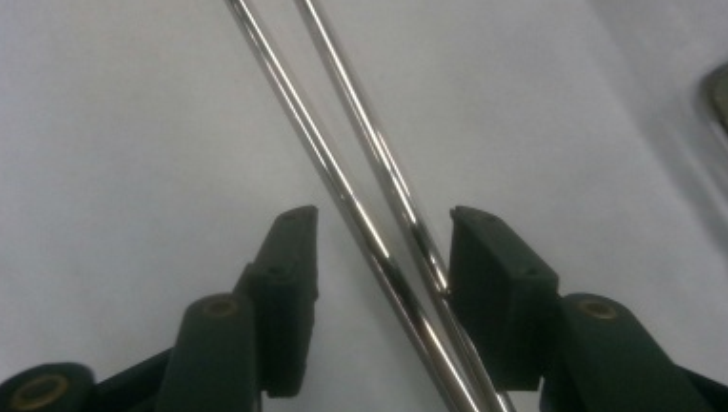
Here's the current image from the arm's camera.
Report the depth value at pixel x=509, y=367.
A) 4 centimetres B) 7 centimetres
B)

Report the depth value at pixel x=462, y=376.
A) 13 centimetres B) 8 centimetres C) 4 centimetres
A)

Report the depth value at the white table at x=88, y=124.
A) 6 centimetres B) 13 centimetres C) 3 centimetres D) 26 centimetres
B)

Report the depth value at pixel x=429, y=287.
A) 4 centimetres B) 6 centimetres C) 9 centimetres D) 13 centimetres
D)

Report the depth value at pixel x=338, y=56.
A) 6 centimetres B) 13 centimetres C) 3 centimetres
B)

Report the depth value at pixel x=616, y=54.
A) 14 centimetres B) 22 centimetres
A)

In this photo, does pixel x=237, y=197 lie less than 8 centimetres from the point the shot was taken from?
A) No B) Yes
A)

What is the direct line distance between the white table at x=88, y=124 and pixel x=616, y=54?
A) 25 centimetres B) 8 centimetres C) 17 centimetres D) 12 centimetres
C)

